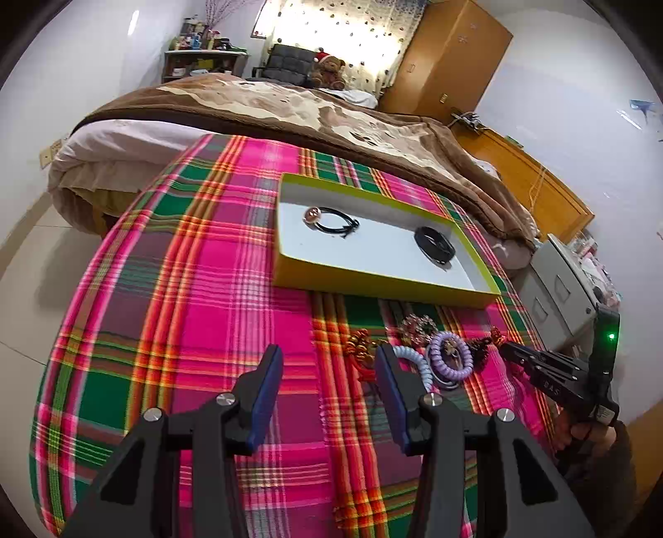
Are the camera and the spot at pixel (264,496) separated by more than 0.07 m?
yes
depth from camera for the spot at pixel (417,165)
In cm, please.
Around 85.7 cm.
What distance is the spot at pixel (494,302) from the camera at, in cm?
Roughly 32.1 cm.
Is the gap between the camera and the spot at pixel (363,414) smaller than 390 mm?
yes
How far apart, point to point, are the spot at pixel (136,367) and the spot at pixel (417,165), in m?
It's about 1.007 m.
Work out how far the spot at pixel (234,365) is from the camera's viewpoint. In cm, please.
It's roughly 15.3 cm from the lens.
